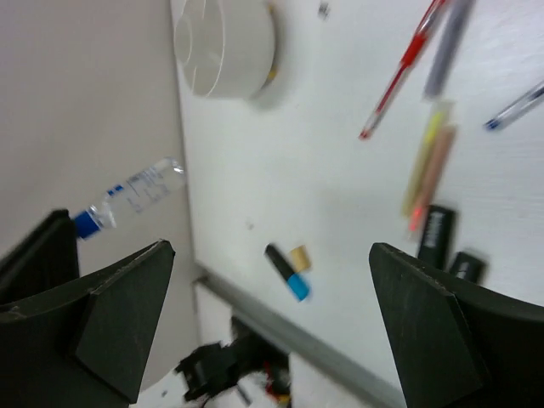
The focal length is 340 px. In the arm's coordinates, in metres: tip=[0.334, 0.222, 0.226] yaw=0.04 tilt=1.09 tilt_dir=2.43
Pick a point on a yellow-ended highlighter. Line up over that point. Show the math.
Yellow-ended highlighter: pixel (443, 106)
Going straight down, the gripper lands at: (490, 194)
Error right in the image ≈ -0.045 m
Error up in the image ≈ 0.073 m
Image right, in the arm's axes = (cos(yaw), sin(yaw)) = (cos(0.04), sin(0.04)) = (0.999, 0.040)
Image up, in the arm's axes = (-sin(yaw), cos(yaw)) = (-0.040, 0.999)
Move = error right · image right + error up · image up = -0.045 · (0.999, 0.040) + 0.073 · (-0.040, 0.999) = (-0.048, 0.071) m
Goal = tip + move = (0.334, 0.222) + (-0.048, 0.071) = (0.286, 0.293) m
Length of the move = √((-0.048)² + 0.071²) = 0.086 m
Lined up before moving (within 0.02 m)? 0.086 ≥ 0.02, so no
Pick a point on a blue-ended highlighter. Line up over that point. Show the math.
Blue-ended highlighter: pixel (293, 280)
Going straight down, the gripper lands at: (490, 194)
Error right in the image ≈ -0.245 m
Error up in the image ≈ -0.162 m
Image right, in the arm's axes = (cos(yaw), sin(yaw)) = (cos(0.04), sin(0.04)) = (0.999, 0.040)
Image up, in the arm's axes = (-sin(yaw), cos(yaw)) = (-0.040, 0.999)
Move = error right · image right + error up · image up = -0.245 · (0.999, 0.040) + (-0.162) · (-0.040, 0.999) = (-0.238, -0.172) m
Goal = tip + move = (0.334, 0.222) + (-0.238, -0.172) = (0.096, 0.050) m
Length of the move = √((-0.238)² + (-0.172)²) = 0.294 m
Lined up before moving (within 0.02 m)? 0.294 ≥ 0.02, so no
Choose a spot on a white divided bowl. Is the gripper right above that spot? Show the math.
White divided bowl: pixel (223, 37)
Going straight down, the gripper lands at: (490, 194)
Error right in the image ≈ -0.271 m
Error up in the image ≈ 0.165 m
Image right, in the arm's axes = (cos(yaw), sin(yaw)) = (cos(0.04), sin(0.04)) = (0.999, 0.040)
Image up, in the arm's axes = (-sin(yaw), cos(yaw)) = (-0.040, 0.999)
Move = error right · image right + error up · image up = -0.271 · (0.999, 0.040) + 0.165 · (-0.040, 0.999) = (-0.277, 0.154) m
Goal = tip + move = (0.334, 0.222) + (-0.277, 0.154) = (0.057, 0.376) m
Length of the move = √((-0.277)² + 0.154²) = 0.317 m
Lined up (within 0.02 m)? 0.317 ≥ 0.02, so no
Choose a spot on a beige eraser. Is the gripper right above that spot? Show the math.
Beige eraser: pixel (299, 257)
Going straight down, the gripper lands at: (490, 194)
Error right in the image ≈ -0.232 m
Error up in the image ≈ -0.123 m
Image right, in the arm's axes = (cos(yaw), sin(yaw)) = (cos(0.04), sin(0.04)) = (0.999, 0.040)
Image up, in the arm's axes = (-sin(yaw), cos(yaw)) = (-0.040, 0.999)
Move = error right · image right + error up · image up = -0.232 · (0.999, 0.040) + (-0.123) · (-0.040, 0.999) = (-0.227, -0.132) m
Goal = tip + move = (0.334, 0.222) + (-0.227, -0.132) = (0.107, 0.090) m
Length of the move = √((-0.227)² + (-0.132)²) = 0.263 m
Lined up (within 0.02 m)? 0.263 ≥ 0.02, so no
